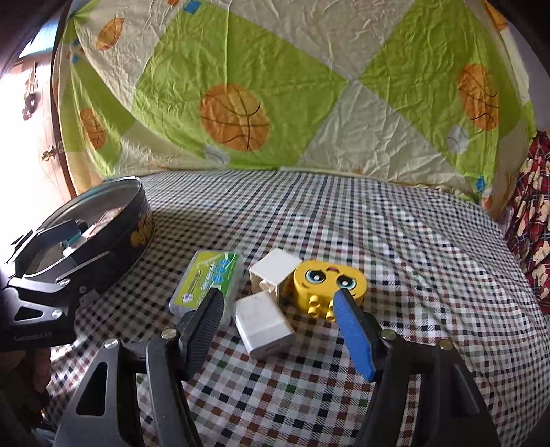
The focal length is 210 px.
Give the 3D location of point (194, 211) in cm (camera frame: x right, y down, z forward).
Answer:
(-13.8, -4.3, 33.2)

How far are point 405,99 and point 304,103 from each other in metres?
0.204

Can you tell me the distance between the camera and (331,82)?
30.6 cm

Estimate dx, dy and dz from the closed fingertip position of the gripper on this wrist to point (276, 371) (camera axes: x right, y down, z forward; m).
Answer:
(-0.002, 0.063, 0.004)

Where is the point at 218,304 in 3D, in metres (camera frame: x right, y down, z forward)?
(-0.032, 0.037, 0.108)

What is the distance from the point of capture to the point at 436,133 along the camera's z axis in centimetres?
30.3

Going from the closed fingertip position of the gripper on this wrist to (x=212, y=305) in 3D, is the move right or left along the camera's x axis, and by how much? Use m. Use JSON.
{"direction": "left", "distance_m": 0.034}

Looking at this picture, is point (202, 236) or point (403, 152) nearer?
point (202, 236)

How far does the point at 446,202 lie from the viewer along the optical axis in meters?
0.311

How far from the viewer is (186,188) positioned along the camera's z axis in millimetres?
415

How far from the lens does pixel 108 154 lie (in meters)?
0.470

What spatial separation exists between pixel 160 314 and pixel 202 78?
438 mm

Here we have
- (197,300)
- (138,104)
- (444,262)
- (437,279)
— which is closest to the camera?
(197,300)

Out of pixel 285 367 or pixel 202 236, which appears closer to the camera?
pixel 285 367

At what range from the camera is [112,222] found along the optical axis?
0.604ft

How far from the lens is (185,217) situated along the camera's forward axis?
1.039 ft

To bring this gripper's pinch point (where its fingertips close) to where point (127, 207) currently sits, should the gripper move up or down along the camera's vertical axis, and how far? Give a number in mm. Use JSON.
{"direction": "up", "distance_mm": 72}

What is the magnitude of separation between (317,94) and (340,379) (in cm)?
42.5

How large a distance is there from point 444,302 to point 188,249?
30.5 cm

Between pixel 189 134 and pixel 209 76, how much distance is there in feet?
0.490

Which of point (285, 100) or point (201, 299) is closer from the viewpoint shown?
point (201, 299)

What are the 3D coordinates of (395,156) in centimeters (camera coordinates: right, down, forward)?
(24.2, -16.5, 36.1)

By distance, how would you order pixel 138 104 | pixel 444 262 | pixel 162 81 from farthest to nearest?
1. pixel 138 104
2. pixel 162 81
3. pixel 444 262

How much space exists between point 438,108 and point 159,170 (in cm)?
70.7

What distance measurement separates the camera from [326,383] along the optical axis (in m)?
0.123

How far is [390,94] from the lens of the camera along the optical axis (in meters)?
0.290

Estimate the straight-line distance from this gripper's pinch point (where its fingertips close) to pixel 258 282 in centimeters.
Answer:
5.6
